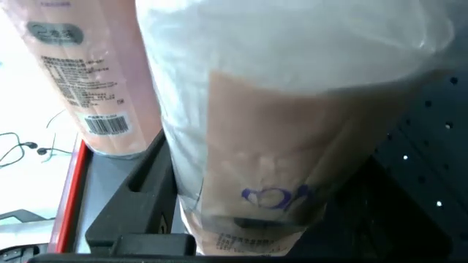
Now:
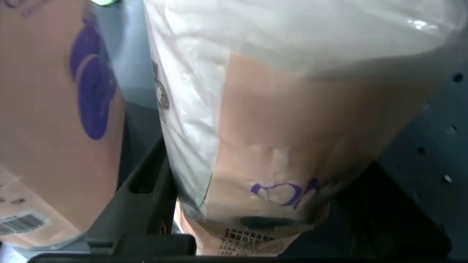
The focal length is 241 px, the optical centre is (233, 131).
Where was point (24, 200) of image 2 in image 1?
[123, 101]
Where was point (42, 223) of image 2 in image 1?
[127, 128]
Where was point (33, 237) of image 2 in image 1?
[119, 142]
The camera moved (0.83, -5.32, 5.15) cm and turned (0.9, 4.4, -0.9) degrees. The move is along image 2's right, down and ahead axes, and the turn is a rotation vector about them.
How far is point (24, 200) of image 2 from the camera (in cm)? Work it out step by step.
In image 1: (123, 101)
Lens distortion: small
Corrected for the turn = (123, 101) rotated by (-0.9, -4.4, 0.9) degrees = (101, 102)
Shift in y = 102 - 200 = -98 px
Pixels from centre = 102 - 131 = -29 px
Depth = (focal length * move down - pixels from centre * move ahead) / shift = (241 * (-5.32) - (-29) * 5.15) / (-98) = (-1282.12 - (-149.35)) / (-98) = -1132.77 / (-98) = 11.6 cm
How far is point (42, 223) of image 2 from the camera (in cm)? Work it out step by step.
In image 1: (127, 128)
Lens distortion: small
Corrected for the turn = (127, 128) rotated by (-0.9, -4.4, 0.9) degrees = (104, 130)
Shift in y = 130 - 223 = -93 px
Pixels from centre = 130 - 131 = -1 px
Depth = (focal length * move down - pixels from centre * move ahead) / shift = (241 * (-5.32) - (-1) * 5.15) / (-93) = (-1282.12 - (-5.15)) / (-93) = -1276.97 / (-93) = 13.7 cm
